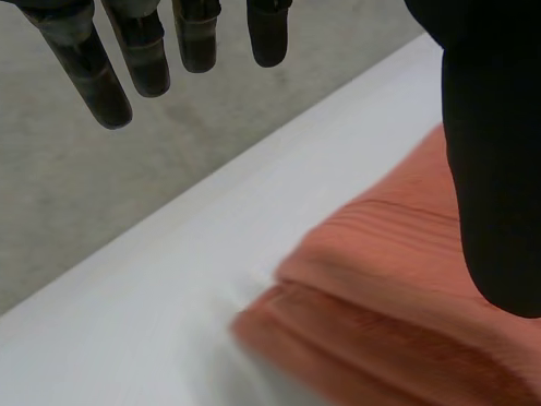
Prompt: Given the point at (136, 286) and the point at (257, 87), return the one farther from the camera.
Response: The point at (257, 87)

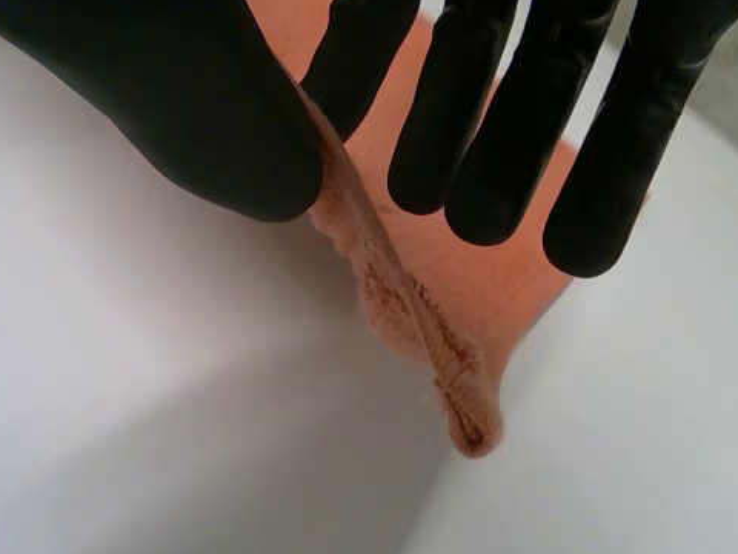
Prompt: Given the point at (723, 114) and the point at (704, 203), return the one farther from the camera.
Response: The point at (723, 114)

